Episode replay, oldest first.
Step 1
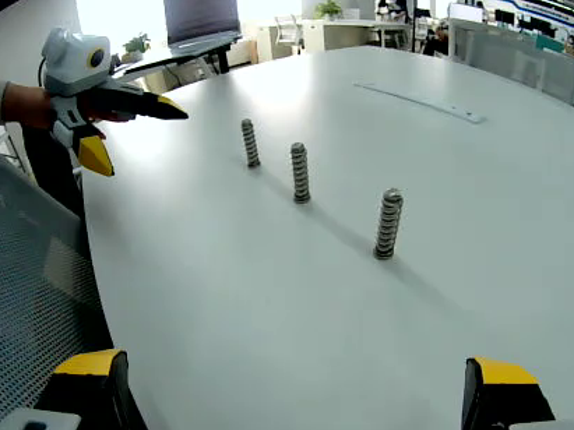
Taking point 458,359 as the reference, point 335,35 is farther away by 3001 mm.
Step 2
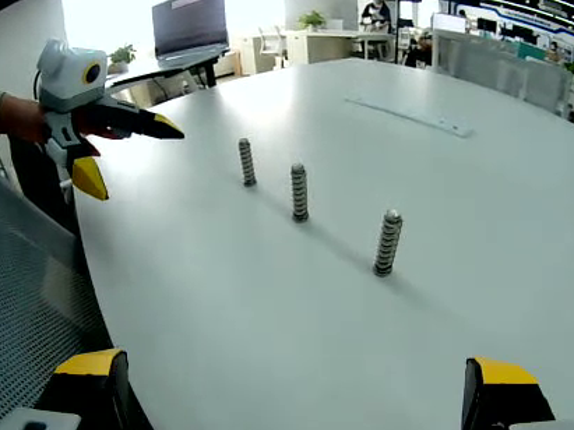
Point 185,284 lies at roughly 237 mm from the camera.
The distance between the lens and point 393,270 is 233 mm.
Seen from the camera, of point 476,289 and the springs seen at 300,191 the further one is the springs seen at 300,191.
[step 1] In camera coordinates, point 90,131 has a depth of 225 mm.
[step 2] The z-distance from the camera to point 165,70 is 748 mm.
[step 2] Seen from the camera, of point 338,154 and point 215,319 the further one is point 338,154.
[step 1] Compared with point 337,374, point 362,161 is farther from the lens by 183 mm.
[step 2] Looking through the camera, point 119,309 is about 215 mm away.
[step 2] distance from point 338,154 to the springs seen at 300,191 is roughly 156 mm
